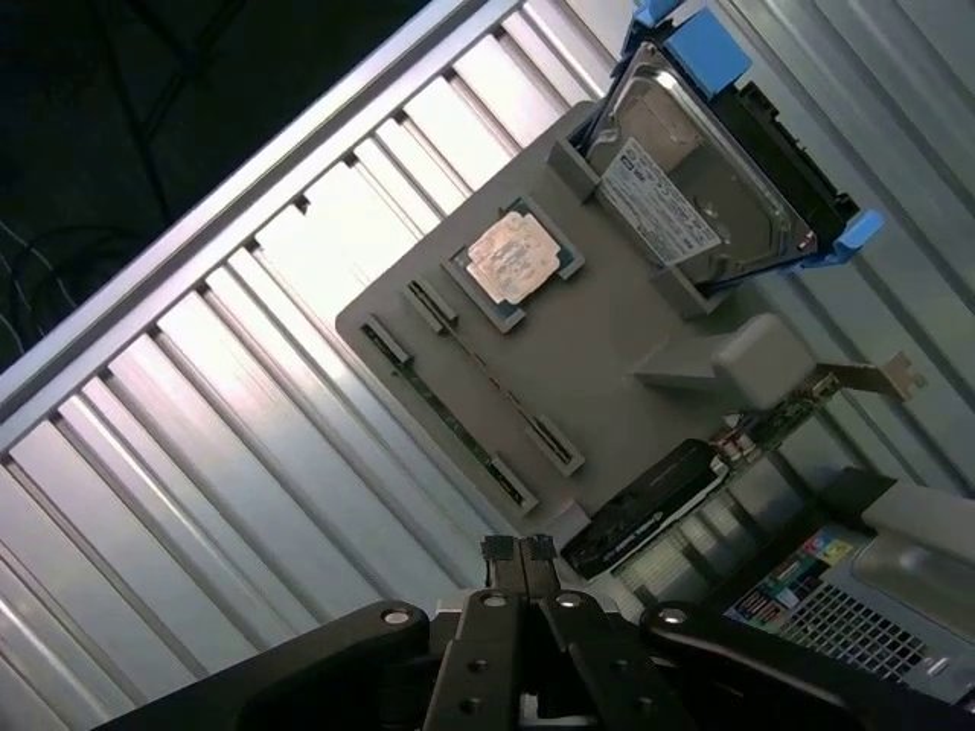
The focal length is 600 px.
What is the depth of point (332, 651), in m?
0.09
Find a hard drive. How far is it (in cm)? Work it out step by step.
Pixel: (706, 213)
Edge pixels: (608, 98), (753, 272)
Apparent span = √((753 − 608)² + (272 − 98)²) = 226 px
Real span ≈ 10.2 cm
Distance = focal length × real span / apparent span = 600 × 10.2 / 226 = 27.1 cm
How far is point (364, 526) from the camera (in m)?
0.37
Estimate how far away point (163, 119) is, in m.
1.12
